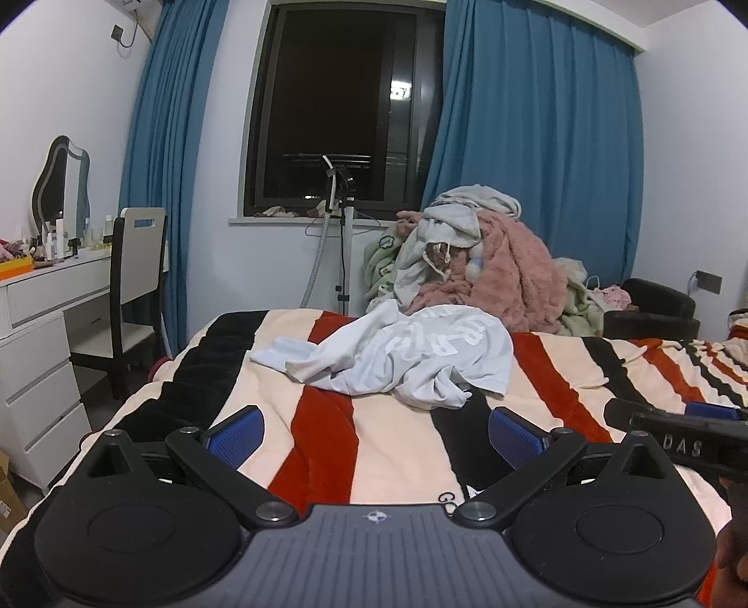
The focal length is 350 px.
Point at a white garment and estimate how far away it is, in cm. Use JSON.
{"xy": [419, 355], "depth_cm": 53.8}
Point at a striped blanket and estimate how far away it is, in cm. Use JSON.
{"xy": [328, 446], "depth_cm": 36.4}
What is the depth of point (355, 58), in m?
1.562
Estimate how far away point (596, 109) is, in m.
1.485
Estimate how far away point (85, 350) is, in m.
1.007
